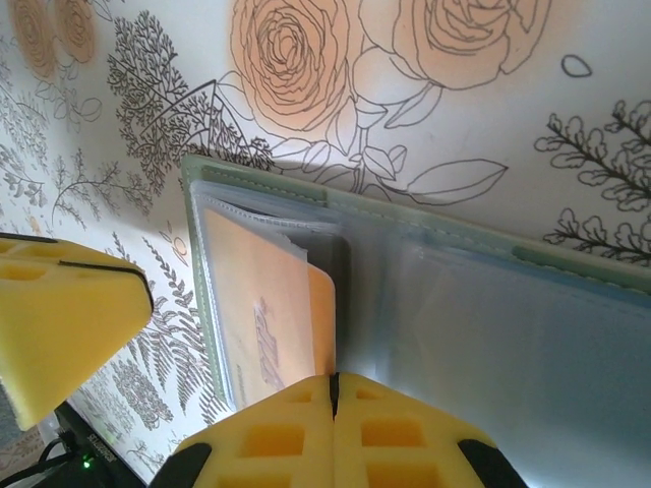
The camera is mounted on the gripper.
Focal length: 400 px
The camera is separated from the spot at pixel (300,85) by 4 in.
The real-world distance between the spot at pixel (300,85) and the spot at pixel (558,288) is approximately 3 in.
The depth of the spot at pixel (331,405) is 3 in.
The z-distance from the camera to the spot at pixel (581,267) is 3 in.
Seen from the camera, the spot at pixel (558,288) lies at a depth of 3 in.
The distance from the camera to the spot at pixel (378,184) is 4 in.
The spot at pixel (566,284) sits 3 in from the camera.
